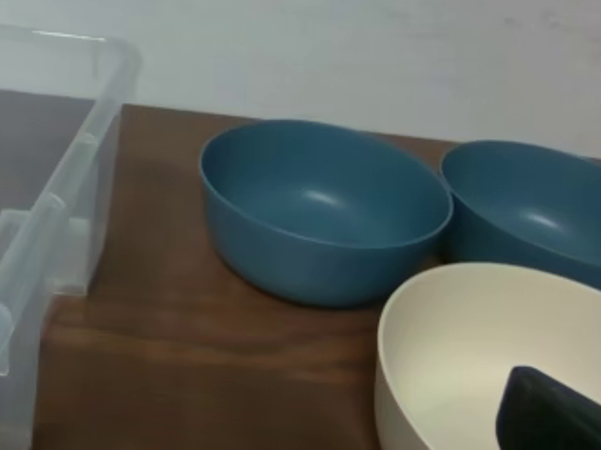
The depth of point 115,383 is 30.3 cm.
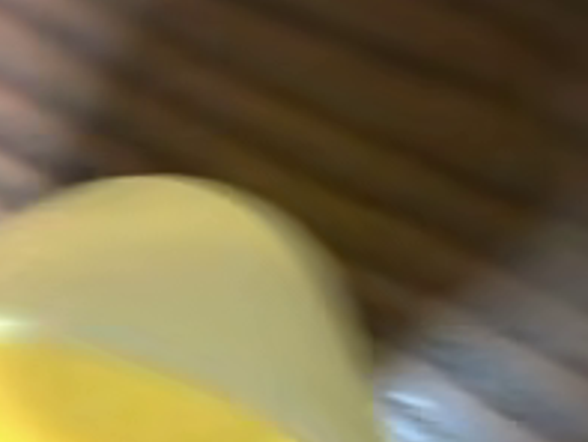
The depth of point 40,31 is 16.5 cm.
